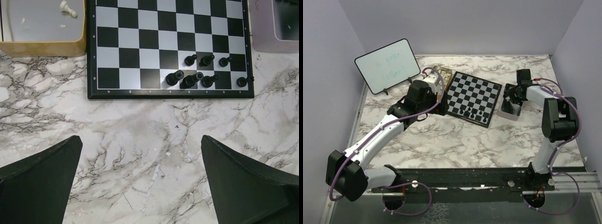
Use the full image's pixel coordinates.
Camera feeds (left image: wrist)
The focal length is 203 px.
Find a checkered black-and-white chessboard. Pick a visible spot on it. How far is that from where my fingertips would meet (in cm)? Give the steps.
Where the fingertips would meet: pixel (140, 139), depth ≈ 14.9 cm
Checkered black-and-white chessboard: pixel (137, 37), depth ≈ 31.4 cm
Ahead = object depth - fingertip depth = 31.4 - 14.9 = 16.5 cm
Right of the fingertips ≈ -1.3 cm
Down from the fingertips ≈ -13.8 cm
Total distance = sqrt(ahead^2 + right^2 + down^2) = sqrt(16.5^2 + (-1.3)^2 + (-13.8)^2) = 21.5 cm
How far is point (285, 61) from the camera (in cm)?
39.4
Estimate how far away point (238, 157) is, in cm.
10.0
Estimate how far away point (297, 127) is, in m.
0.390
